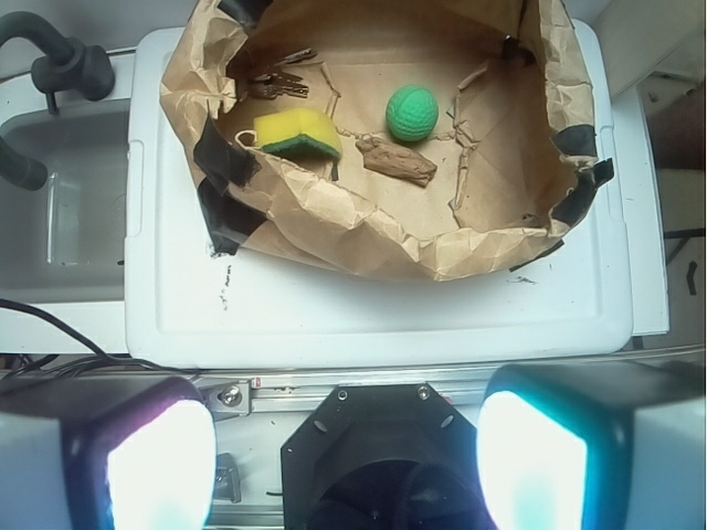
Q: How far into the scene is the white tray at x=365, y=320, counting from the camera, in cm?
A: Approximately 29.0 cm
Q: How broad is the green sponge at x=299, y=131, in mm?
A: Approximately 36 mm
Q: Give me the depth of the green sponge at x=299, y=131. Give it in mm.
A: Approximately 261 mm
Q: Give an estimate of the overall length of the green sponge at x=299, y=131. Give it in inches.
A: Approximately 2.6 in
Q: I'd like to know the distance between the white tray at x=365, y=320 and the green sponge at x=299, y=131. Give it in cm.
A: Approximately 15.1 cm
